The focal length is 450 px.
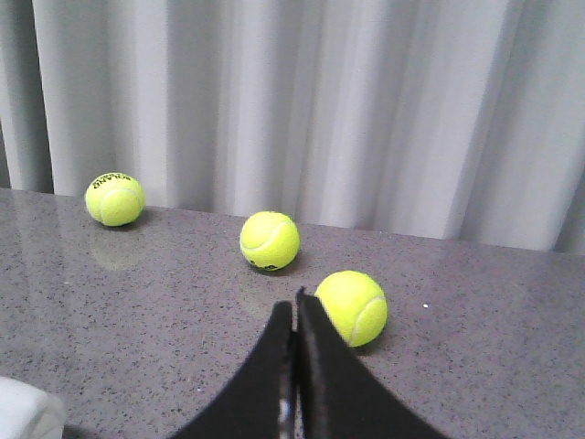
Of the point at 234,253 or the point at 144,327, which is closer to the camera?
the point at 144,327

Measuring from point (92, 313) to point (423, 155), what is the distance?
17.97 inches

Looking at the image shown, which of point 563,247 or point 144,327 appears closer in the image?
point 144,327

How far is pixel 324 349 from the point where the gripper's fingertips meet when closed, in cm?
3.0

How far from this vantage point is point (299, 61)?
23.06 inches

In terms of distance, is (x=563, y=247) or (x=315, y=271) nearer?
(x=315, y=271)

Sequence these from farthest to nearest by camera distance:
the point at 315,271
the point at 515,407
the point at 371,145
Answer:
the point at 371,145, the point at 315,271, the point at 515,407

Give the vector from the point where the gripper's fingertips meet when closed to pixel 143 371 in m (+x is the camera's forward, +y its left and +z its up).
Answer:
(0.244, 0.120, -0.097)

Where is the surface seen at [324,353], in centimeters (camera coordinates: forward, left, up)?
(8.6, -0.7, -2.7)

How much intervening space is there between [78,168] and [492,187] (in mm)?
594

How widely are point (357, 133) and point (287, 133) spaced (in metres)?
0.096

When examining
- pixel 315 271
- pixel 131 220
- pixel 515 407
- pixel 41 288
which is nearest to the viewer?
pixel 515 407

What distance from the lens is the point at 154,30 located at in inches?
21.59

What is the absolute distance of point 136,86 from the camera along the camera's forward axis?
597 millimetres

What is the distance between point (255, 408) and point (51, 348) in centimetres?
37.0

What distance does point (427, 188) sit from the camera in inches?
25.18

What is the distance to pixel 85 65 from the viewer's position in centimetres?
59.5

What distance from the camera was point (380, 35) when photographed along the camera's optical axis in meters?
0.551

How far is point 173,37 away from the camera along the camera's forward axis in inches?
21.64

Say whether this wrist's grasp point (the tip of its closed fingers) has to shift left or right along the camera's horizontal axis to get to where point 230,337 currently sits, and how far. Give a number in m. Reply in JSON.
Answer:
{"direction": "left", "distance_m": 0.056}

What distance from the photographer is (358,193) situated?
2.095 feet

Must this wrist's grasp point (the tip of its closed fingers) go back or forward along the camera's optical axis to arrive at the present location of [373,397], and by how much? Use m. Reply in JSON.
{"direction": "back", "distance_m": 0.046}

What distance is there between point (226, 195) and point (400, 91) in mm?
287

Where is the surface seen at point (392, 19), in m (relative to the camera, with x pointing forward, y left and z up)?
(0.549, -0.125, 0.229)

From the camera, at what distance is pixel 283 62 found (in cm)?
57.4

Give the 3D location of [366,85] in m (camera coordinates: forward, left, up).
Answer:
(0.574, -0.097, 0.157)
